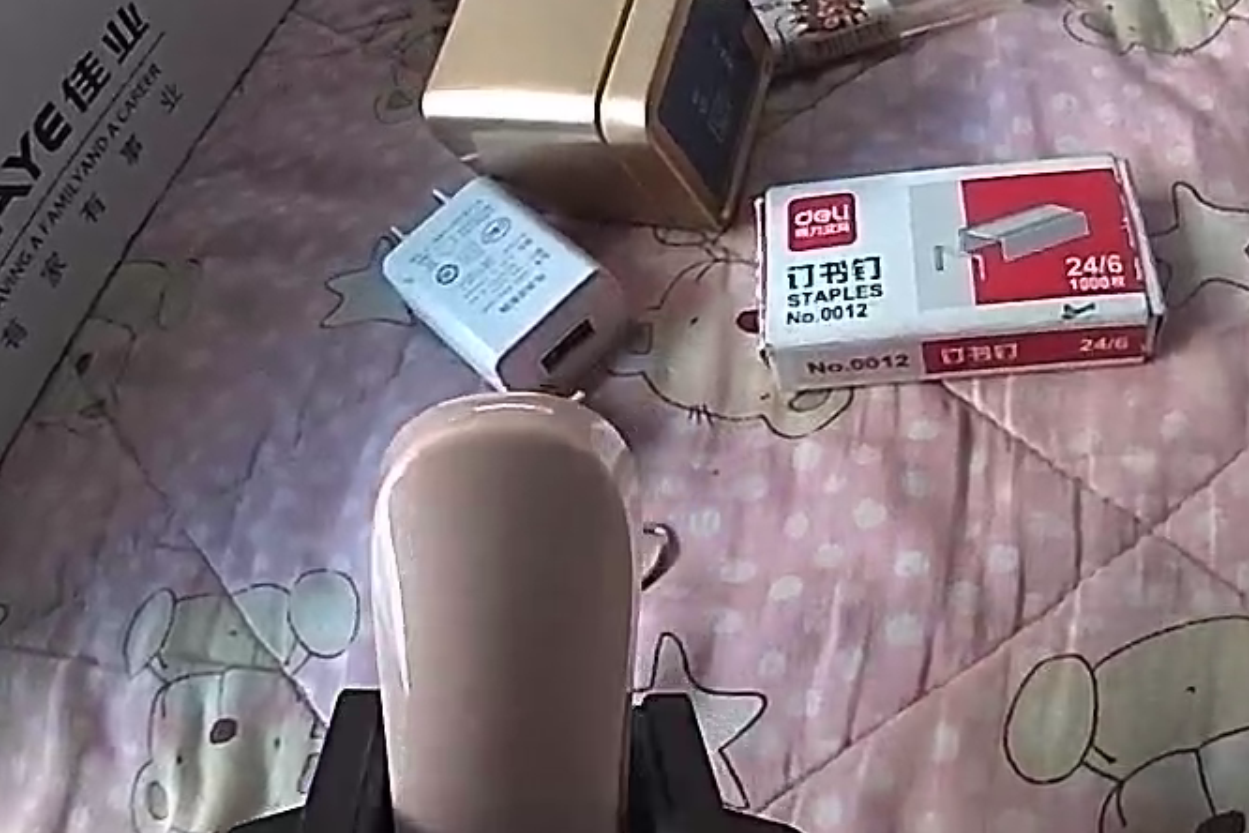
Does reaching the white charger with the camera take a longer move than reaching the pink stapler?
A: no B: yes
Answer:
B
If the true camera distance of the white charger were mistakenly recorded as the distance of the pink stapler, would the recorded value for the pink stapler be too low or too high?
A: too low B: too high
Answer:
B
